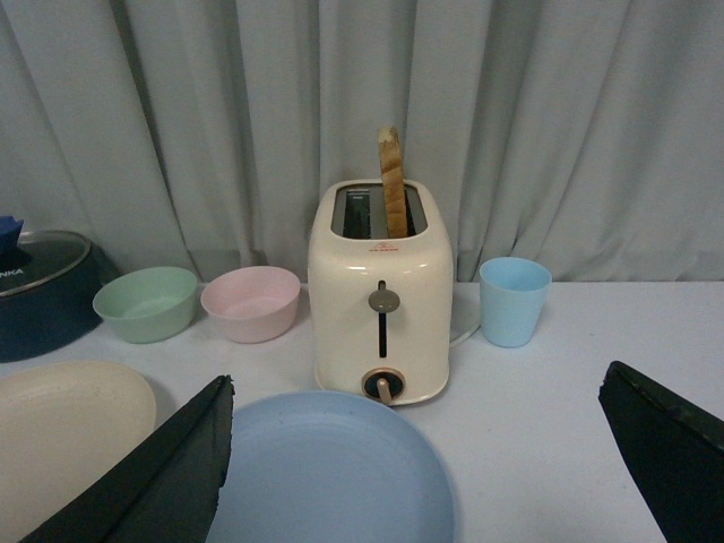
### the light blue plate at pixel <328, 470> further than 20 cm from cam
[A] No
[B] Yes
[B] Yes

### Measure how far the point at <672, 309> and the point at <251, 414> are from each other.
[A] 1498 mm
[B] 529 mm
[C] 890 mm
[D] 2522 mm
[B] 529 mm

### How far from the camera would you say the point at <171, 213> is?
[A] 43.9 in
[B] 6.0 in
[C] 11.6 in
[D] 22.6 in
[D] 22.6 in

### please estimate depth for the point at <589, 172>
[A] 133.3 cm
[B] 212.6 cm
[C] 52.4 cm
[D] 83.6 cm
[C] 52.4 cm

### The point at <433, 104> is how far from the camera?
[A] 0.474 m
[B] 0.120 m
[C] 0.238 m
[A] 0.474 m

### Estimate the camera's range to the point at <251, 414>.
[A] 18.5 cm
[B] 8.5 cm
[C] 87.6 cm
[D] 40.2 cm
[D] 40.2 cm

